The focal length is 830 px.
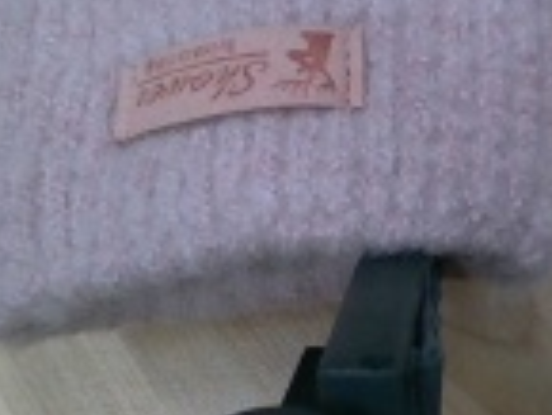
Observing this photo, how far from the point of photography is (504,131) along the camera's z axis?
0.104 metres

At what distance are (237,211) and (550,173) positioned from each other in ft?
0.130

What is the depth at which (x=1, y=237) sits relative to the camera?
0.118m

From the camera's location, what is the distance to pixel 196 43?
0.376 ft

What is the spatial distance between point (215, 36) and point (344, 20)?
0.056ft

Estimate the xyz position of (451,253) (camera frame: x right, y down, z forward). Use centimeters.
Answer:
(2.2, 0.6, 10.1)

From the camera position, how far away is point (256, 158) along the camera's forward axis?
0.106 m

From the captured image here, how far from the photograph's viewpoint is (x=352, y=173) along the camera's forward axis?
104 mm

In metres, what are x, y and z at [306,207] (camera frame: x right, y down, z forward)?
(0.004, 0.000, 0.104)

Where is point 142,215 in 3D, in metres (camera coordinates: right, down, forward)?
(-0.015, 0.001, 0.109)

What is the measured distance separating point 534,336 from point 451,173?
3.2cm

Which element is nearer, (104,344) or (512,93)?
(512,93)

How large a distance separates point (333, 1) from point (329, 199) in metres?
0.028

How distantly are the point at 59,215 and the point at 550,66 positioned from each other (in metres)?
0.066

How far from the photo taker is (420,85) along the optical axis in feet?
0.347

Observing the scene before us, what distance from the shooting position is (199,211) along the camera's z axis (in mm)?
106

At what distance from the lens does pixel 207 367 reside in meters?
0.128

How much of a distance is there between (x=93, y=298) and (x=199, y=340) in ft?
0.074

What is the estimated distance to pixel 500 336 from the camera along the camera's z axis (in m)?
0.119
